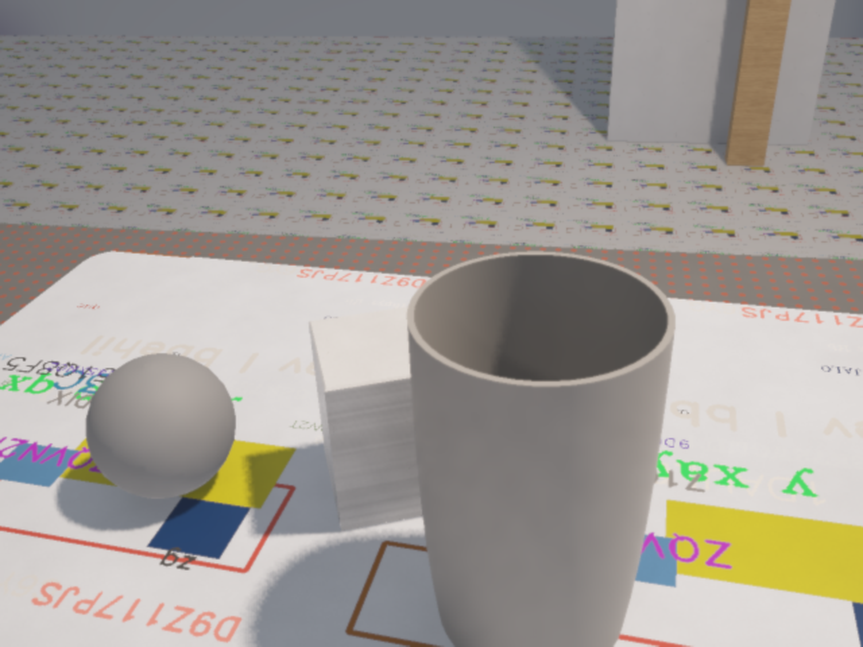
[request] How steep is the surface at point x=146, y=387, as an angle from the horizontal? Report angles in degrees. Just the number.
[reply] 23
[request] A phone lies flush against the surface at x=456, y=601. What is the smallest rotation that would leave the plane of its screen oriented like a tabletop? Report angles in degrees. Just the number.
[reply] 85
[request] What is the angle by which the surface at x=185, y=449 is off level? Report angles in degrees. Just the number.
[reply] 78
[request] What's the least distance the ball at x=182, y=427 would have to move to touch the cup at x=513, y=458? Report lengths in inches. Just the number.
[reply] 3.6
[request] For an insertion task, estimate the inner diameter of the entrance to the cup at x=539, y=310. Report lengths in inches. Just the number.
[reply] 2.7
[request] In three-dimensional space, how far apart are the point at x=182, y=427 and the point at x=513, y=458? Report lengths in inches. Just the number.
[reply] 5.9
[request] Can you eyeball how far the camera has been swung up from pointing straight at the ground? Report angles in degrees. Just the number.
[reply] 59
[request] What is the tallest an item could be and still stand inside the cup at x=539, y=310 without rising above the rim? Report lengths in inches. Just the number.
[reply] 4.3
